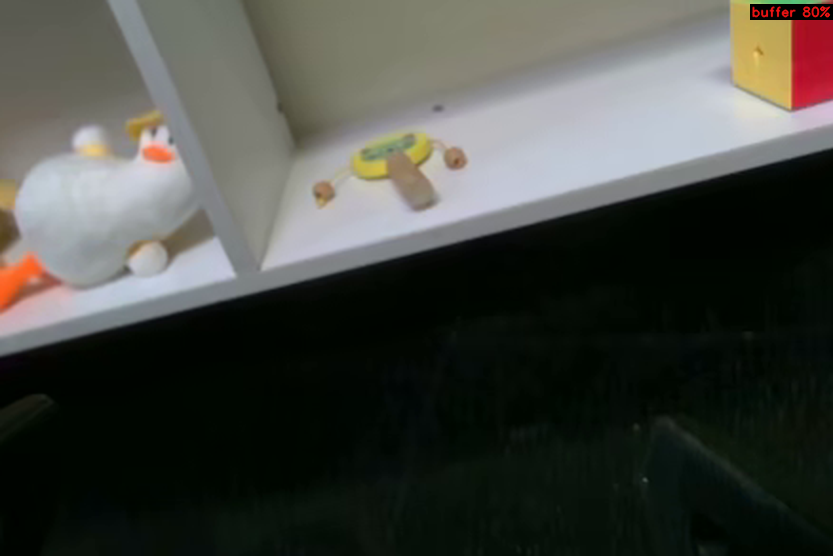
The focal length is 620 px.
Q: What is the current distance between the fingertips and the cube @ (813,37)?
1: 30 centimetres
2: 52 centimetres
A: 1
